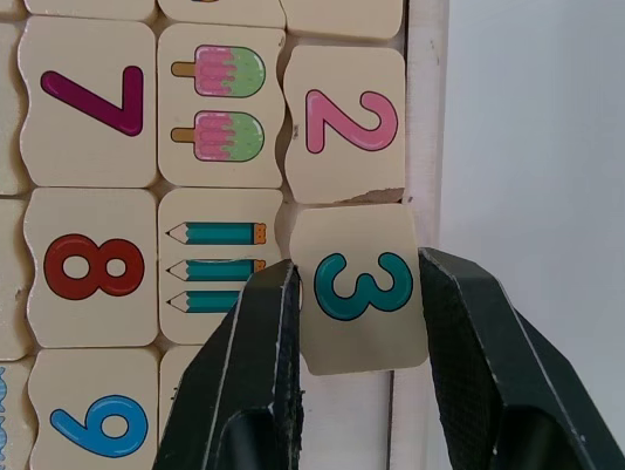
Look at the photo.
Estimate depth: pixel <593, 59>. Measure in cm. No need to be exact. Leave out the unit. 11
How far away does pixel <507, 102> sit from the point where this was shot? Measure in cm. No need to be exact. Leave out the unit. 11
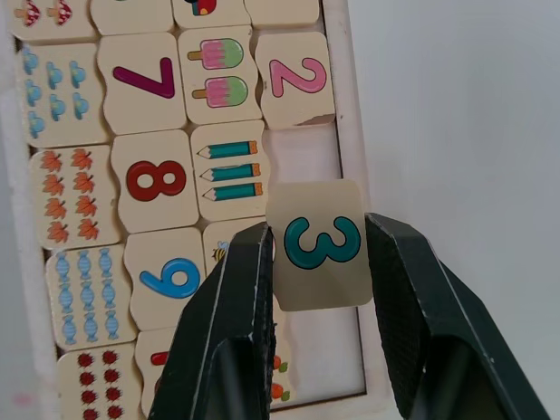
Estimate depth: pixel <282, 236>. Measure in cm. No need to be exact. Leave out the unit. 10
How far away does pixel <176, 343> sit from the point where this was shot? Measure in cm. No need to be exact. Leave out the unit. 6
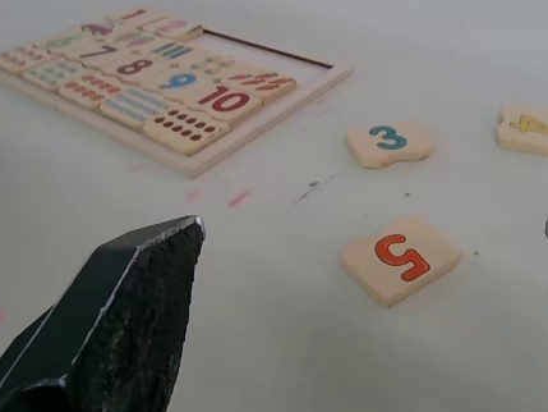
Estimate depth: pixel <3, 64>. Measure in cm. No need to be exact. Leave out the unit. 33
How far away does pixel <266, 96> sit from the point where this was shot? Measure in cm. No need to be exact. Leave out the unit. 27
